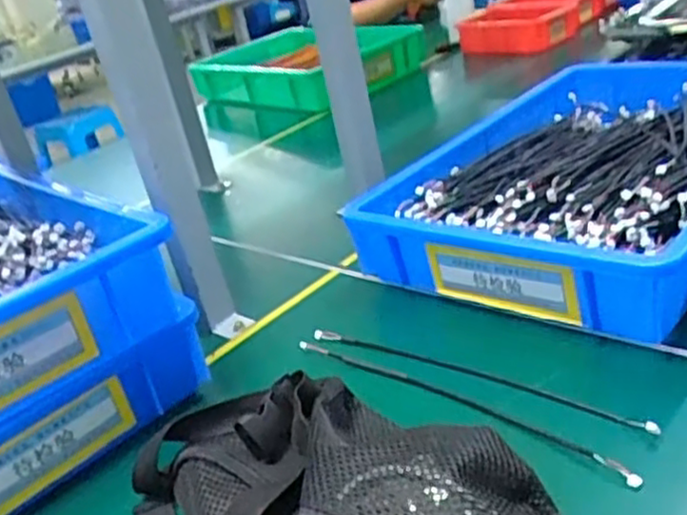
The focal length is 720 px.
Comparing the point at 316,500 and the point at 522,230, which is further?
the point at 522,230

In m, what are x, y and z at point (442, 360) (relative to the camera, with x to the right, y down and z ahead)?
(0.073, 0.076, 0.532)

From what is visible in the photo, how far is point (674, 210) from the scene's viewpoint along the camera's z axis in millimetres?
535

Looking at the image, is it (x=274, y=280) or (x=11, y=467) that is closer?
(x=11, y=467)

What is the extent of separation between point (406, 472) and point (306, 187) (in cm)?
77.5

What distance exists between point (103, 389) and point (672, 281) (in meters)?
0.388

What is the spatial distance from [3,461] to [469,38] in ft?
4.110

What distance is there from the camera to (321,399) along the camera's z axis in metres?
0.457

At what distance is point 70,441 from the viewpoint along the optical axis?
1.655 feet

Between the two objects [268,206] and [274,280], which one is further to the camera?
[268,206]

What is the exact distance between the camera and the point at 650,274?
445 millimetres

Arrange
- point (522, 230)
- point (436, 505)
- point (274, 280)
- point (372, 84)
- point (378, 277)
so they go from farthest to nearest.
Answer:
1. point (372, 84)
2. point (274, 280)
3. point (378, 277)
4. point (522, 230)
5. point (436, 505)

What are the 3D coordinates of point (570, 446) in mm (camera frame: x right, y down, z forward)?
(134, 112, 426)

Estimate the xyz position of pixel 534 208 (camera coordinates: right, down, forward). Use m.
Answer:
(0.156, -0.040, 0.589)

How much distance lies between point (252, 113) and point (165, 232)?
1.029m

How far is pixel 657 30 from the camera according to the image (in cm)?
83.9

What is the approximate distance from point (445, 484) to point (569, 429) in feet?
0.434

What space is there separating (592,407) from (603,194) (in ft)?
0.670

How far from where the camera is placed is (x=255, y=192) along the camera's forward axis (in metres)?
1.114

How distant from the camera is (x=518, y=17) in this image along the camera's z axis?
1.409m

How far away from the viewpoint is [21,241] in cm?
55.1

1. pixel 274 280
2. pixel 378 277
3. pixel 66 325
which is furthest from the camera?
pixel 274 280

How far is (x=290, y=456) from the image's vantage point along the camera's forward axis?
1.434ft
